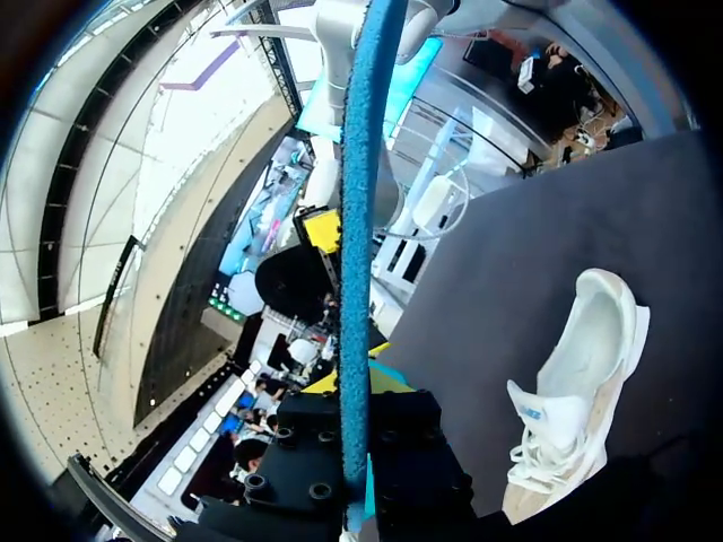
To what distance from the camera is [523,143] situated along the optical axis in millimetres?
1370

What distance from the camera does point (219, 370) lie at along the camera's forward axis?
652.6 centimetres

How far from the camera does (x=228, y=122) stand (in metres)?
4.242

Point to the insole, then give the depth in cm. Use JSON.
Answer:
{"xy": [359, 202], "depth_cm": 5.2}

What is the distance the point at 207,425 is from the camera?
16.213 feet

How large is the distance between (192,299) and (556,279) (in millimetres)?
7558

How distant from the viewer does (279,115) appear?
16.958ft

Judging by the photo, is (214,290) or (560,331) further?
(214,290)

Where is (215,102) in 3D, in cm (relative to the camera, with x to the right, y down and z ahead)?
(-317.5, -384.4, 346.9)

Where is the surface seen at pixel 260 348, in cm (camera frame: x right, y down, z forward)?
(-313.2, 227.1, 687.6)

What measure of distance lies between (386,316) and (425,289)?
1740 mm

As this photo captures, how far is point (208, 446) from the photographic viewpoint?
4.421 m

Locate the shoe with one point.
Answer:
(576,384)

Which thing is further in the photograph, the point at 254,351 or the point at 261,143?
the point at 254,351

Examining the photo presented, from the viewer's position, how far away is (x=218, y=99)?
348.7cm

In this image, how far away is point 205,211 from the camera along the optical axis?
15.692ft

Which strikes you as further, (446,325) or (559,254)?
(446,325)

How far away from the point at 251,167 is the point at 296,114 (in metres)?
1.966

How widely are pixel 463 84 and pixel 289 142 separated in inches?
249.39
